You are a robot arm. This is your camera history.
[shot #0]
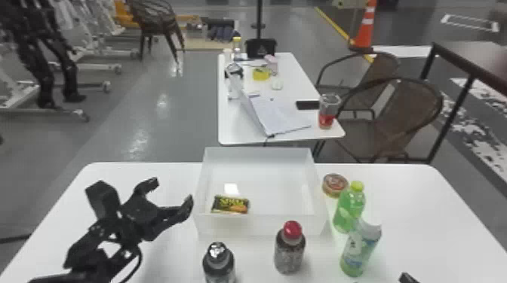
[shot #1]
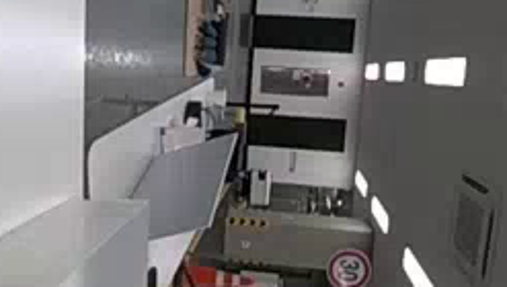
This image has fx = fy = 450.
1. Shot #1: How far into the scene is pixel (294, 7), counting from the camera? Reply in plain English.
The distance from the camera to pixel (294, 7) is 8.96 m.
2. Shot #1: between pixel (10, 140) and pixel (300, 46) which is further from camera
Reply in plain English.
From the camera's viewpoint, the farther of pixel (10, 140) and pixel (300, 46) is pixel (300, 46).
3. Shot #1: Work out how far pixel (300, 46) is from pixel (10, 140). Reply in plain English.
Measured point to point, pixel (300, 46) and pixel (10, 140) are 9.02 m apart.
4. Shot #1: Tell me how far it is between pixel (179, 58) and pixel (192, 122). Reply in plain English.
Measured point to point, pixel (179, 58) and pixel (192, 122) are 3.04 m apart.
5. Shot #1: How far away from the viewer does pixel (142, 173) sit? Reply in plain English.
The camera's distance to pixel (142, 173) comes out to 1.09 m.
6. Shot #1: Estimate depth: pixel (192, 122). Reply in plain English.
Measured from the camera, pixel (192, 122) is 1.27 m away.
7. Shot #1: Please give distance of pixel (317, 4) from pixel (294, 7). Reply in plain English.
Taking depth into account, pixel (317, 4) and pixel (294, 7) are 0.45 m apart.
